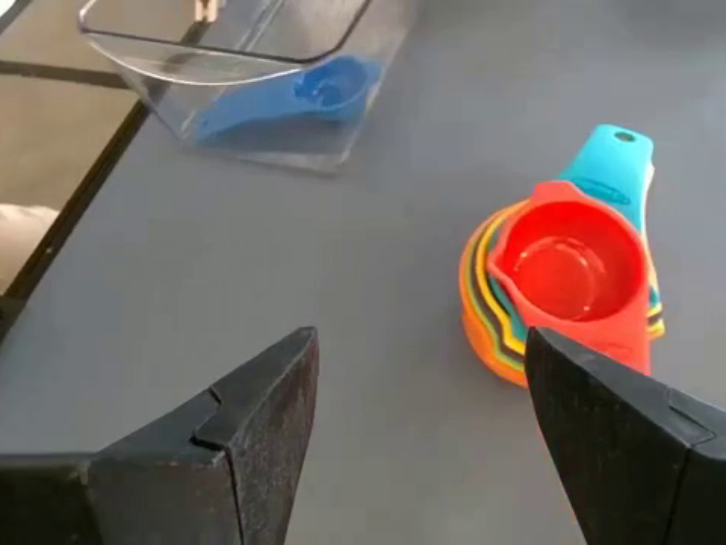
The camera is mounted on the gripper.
Measure the red-pink cup located at [567, 274] to point [135, 170], straight line.
A) 51 inches B) 108 inches C) 24 inches D) 11 inches
D
is the camera less than 6 inches away from the red-pink cup located at [567, 274]
A) No B) Yes
A
Where along the depth axis is the teal handle located at [614, 161], counting from the camera?
A) 9 inches B) 5 inches
A
Guess how far point [152, 123] is from the lens.
A) 9 inches B) 15 inches
B
Point [152, 123] from the teal handle located at [614, 161], distance?
A) 25 inches B) 99 inches C) 12 inches D) 49 inches
C
how far point [230, 144] from point [52, 348]
A) 12 inches B) 7 inches
B
How far is point [717, 282] from where the picture was taken?
A) 10 inches B) 3 inches C) 5 inches D) 1 inch
A
what depth is point [363, 208] at
A) 7 inches B) 12 inches
B
